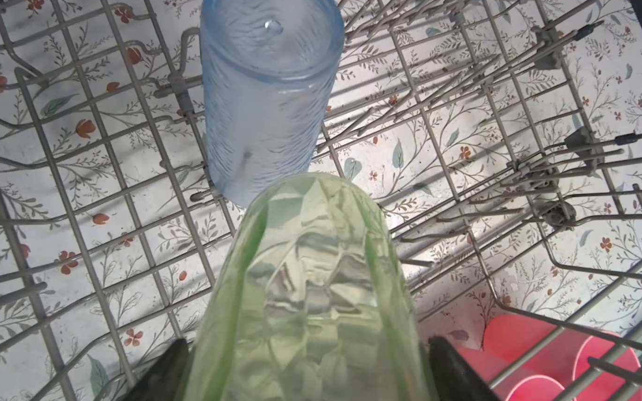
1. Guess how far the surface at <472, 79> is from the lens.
About 38.6 centimeters.
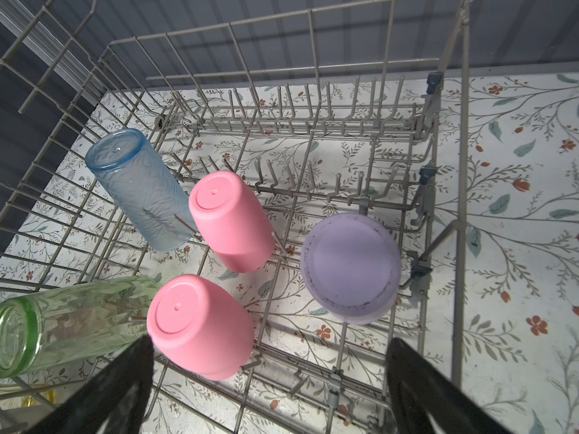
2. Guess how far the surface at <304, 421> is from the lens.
About 27.2 centimeters.
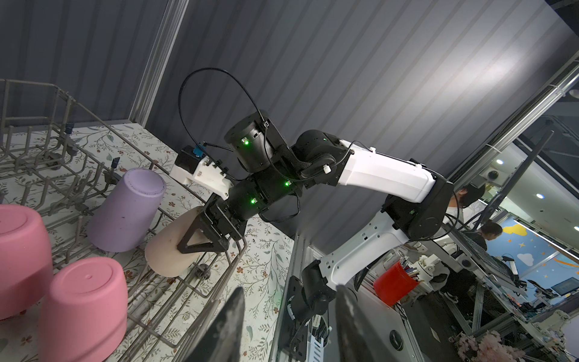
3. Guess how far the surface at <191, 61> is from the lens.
About 67.9 centimeters.
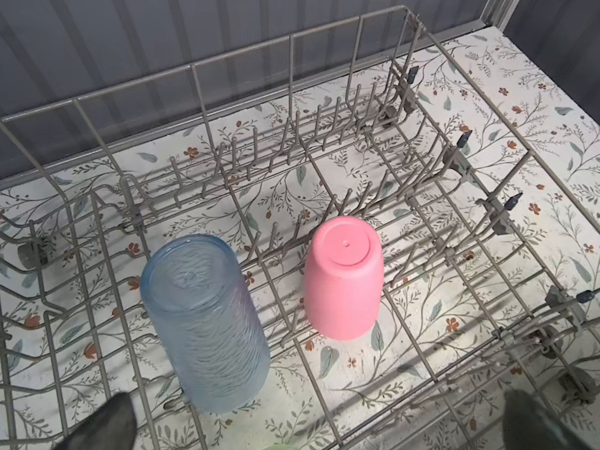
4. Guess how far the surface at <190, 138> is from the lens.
About 53.2 centimeters.
